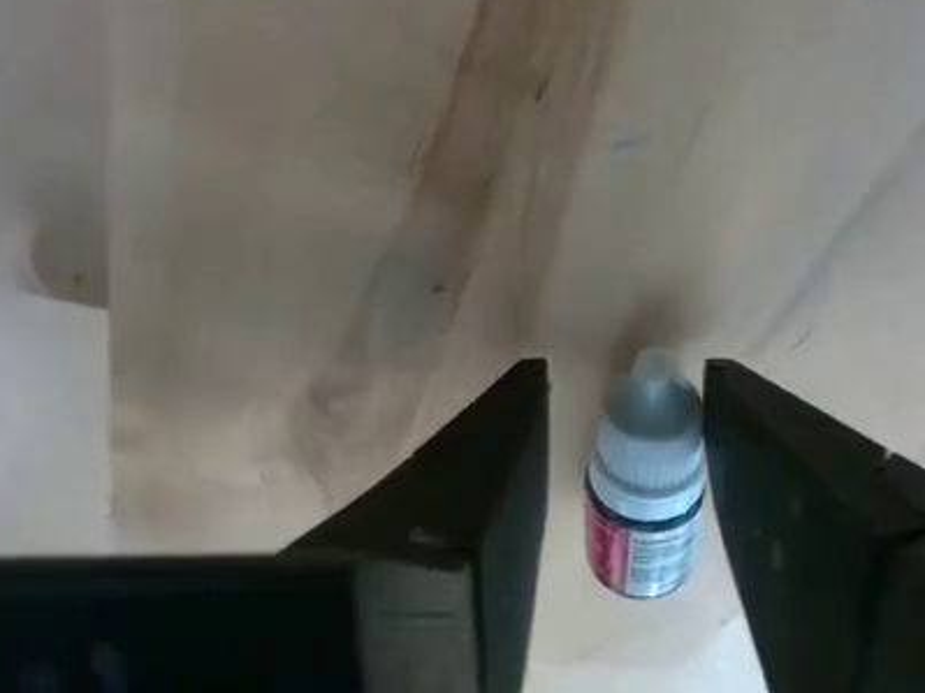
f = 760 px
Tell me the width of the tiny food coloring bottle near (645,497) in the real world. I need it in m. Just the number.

0.017

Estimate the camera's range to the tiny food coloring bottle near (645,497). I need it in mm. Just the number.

107

